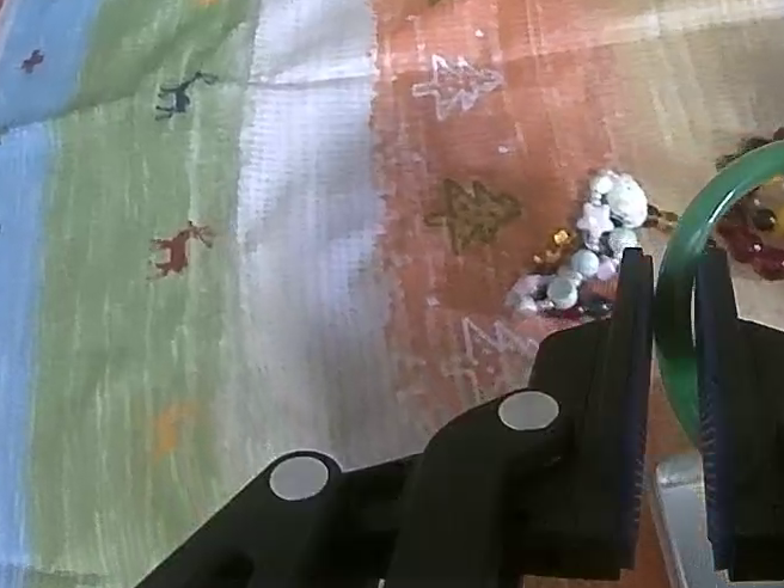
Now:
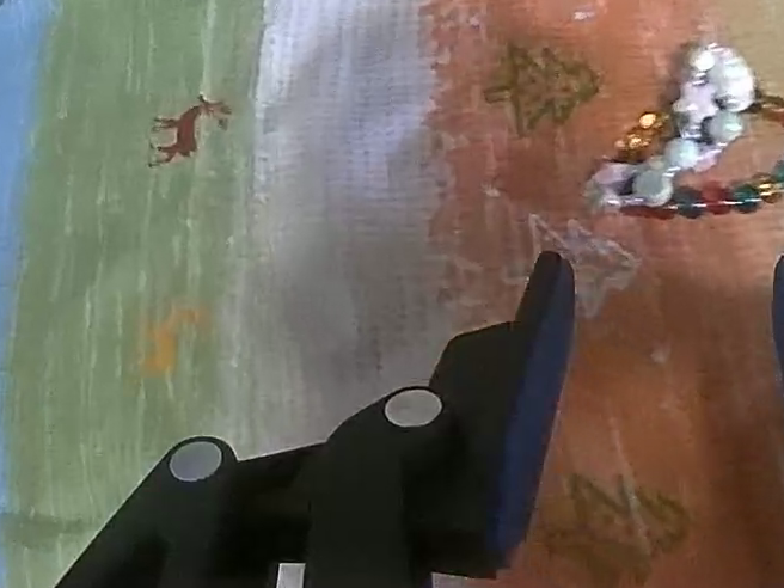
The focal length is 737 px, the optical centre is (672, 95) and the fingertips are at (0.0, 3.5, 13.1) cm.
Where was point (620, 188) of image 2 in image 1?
[535, 295]
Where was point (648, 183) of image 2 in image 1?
[558, 290]
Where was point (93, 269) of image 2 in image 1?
[102, 369]
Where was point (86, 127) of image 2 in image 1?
[90, 248]
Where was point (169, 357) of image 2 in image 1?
[171, 442]
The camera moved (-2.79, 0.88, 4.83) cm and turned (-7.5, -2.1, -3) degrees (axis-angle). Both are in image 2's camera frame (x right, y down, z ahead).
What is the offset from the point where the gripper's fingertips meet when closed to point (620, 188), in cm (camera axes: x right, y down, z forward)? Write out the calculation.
In image 1: (535, 295)
Lens distortion: too large to triangulate
Estimated depth ~ 23.2 cm
Right of the camera = (x - centre x) * depth / focal length = (620 - 672) * 23.2 / 737 = -1.6 cm
Down from the camera = (y - centre y) * depth / focal length = (188 - 95) * 23.2 / 737 = 2.9 cm
Offset = (right, down, depth) - fingertips = (-1.6, 2.9, 23.2) - (0.0, 3.5, 13.1) = (-1.6, -0.6, 10.1) cm
Between the fingers? no
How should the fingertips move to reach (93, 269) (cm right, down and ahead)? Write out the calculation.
In image 1: (102, 369)
Lens distortion: too large to triangulate
Estimated depth ~ 19.7 cm
Right of the camera ~ -20.6 cm
Down from the camera ~ 6.2 cm
Offset = (right, down, depth) - fingertips = (-20.6, 6.2, 19.7) - (0.0, 3.5, 13.1) = (-20.6, 2.7, 6.6) cm
Between the fingers? no
